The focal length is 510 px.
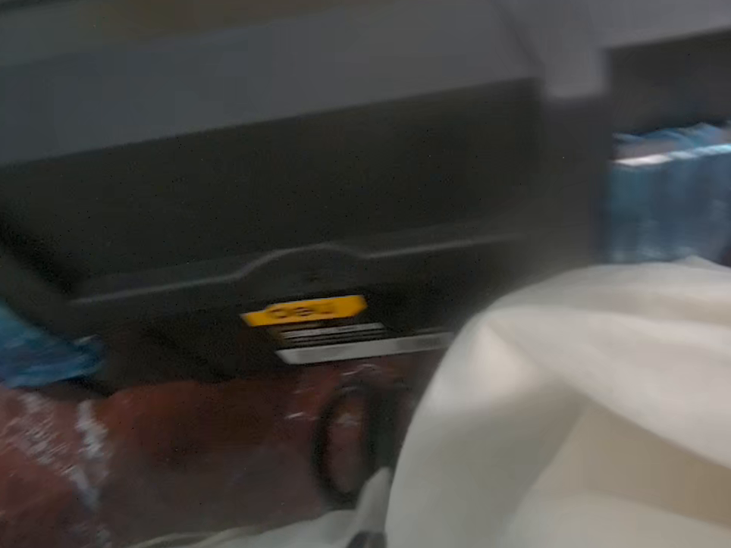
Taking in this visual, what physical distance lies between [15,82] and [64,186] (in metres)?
0.028

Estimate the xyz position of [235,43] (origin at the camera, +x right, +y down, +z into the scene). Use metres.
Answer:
(-0.033, -0.057, 0.144)

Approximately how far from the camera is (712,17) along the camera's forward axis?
0.111 m

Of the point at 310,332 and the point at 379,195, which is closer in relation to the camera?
the point at 379,195

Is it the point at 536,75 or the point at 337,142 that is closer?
the point at 536,75

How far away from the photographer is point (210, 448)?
288 mm

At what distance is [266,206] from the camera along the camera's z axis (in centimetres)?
16.8

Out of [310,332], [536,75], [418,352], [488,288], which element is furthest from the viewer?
[418,352]

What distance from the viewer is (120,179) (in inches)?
6.38

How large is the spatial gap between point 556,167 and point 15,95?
0.491 feet

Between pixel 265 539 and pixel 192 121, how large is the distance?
0.144 metres

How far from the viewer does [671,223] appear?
5.97 inches

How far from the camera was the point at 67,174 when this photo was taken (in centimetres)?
16.2

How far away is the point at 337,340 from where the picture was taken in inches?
9.86

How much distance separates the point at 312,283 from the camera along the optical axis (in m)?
0.196

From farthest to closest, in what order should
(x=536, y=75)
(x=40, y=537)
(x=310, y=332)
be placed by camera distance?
(x=40, y=537) → (x=310, y=332) → (x=536, y=75)

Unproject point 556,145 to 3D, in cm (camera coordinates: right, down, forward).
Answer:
(5.3, -3.3, 13.2)

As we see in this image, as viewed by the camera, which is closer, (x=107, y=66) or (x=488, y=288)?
(x=107, y=66)

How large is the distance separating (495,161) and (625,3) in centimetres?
5.1

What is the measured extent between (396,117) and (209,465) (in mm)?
214

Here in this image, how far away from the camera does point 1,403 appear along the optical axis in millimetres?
343

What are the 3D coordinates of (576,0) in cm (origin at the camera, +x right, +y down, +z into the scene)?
(5.3, -6.4, 11.8)

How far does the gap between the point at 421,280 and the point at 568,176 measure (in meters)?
0.072
